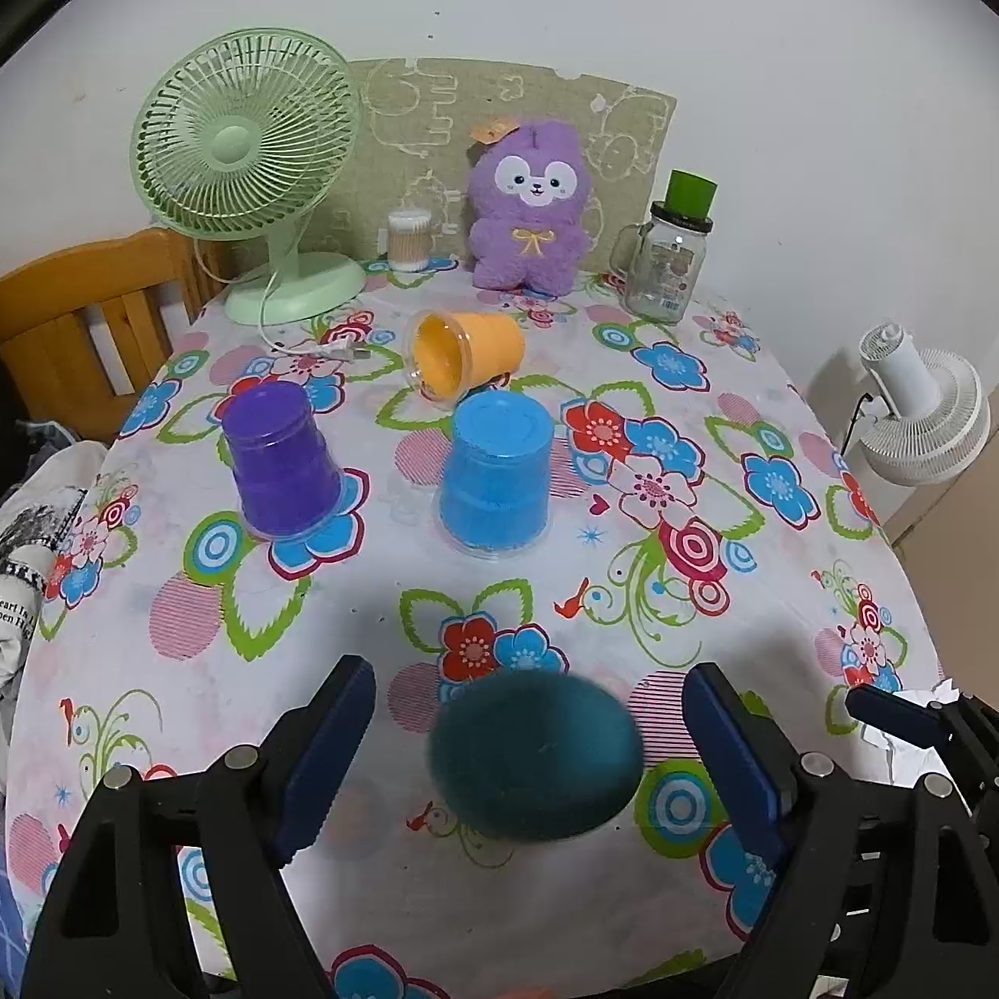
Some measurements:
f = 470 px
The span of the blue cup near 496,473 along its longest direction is 9.2 centimeters.
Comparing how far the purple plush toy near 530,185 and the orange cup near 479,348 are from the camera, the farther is the purple plush toy.
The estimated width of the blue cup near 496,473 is 5.7 centimeters.
